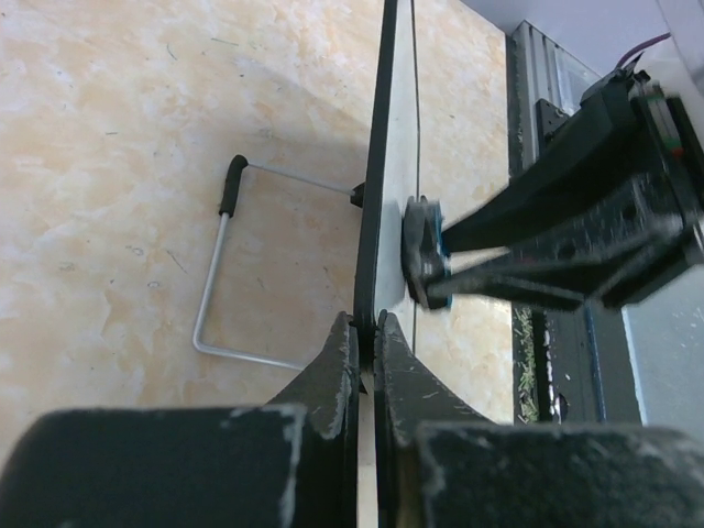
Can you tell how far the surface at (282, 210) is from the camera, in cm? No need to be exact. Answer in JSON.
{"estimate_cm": 36}
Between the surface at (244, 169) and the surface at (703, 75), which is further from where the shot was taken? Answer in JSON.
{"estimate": "surface at (244, 169)"}
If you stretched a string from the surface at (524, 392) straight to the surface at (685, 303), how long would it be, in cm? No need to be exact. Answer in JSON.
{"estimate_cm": 34}
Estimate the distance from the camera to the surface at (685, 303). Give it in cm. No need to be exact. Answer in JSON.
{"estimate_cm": 60}
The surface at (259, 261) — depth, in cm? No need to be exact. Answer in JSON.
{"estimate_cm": 33}
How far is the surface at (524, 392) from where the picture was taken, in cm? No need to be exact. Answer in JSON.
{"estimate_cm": 41}
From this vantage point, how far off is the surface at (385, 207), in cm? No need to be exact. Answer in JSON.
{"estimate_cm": 17}
